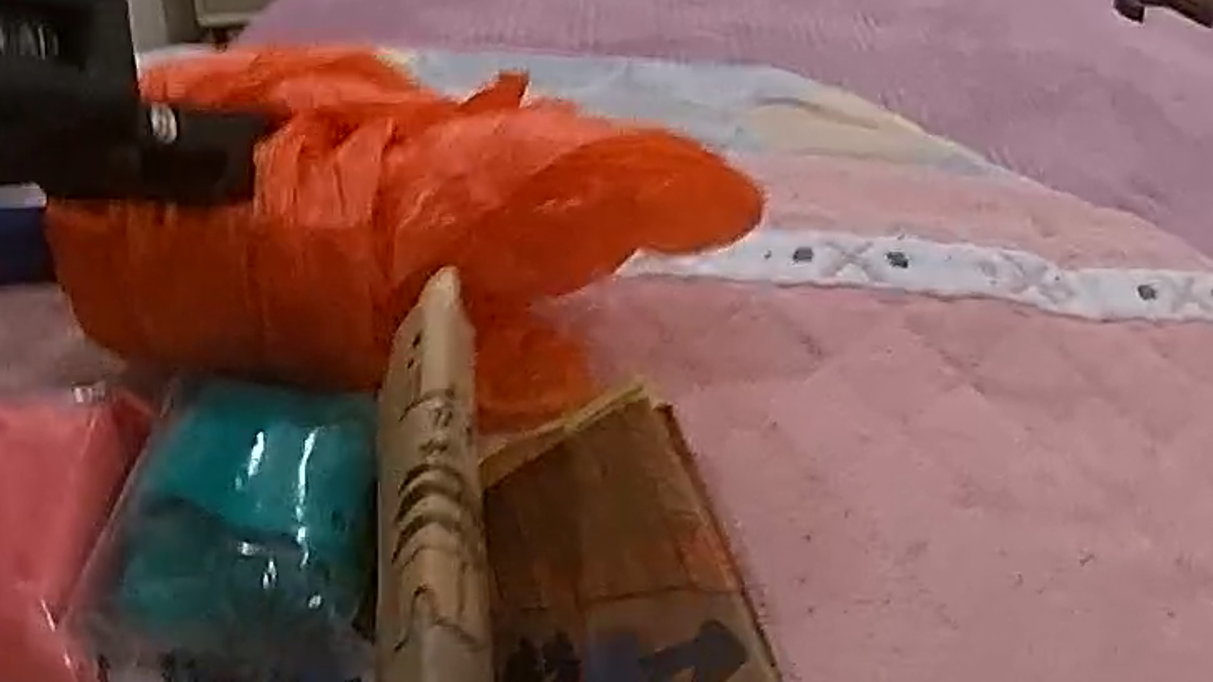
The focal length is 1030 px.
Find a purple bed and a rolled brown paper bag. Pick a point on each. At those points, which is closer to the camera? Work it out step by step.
Purple bed: at (1065, 55), depth ≈ 83.2 cm
Rolled brown paper bag: at (465, 606), depth ≈ 12.4 cm
Depths: 12.4 < 83.2
Closer to the camera: rolled brown paper bag
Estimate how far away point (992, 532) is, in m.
0.170
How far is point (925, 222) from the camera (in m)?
0.235
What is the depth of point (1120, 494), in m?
0.174
